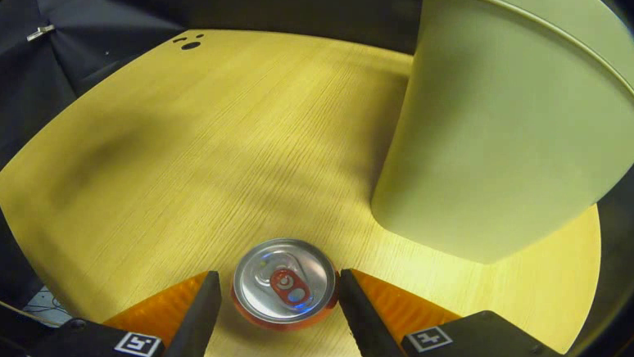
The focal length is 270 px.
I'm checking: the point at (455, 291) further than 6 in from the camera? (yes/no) Yes.
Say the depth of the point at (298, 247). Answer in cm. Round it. Around 15 cm.
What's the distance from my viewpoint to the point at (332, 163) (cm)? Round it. Around 31 cm.
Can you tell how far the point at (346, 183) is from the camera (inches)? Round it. Around 12 in.
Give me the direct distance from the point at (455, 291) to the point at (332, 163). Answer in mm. Around 217 mm.
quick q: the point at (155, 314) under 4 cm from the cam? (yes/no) No.
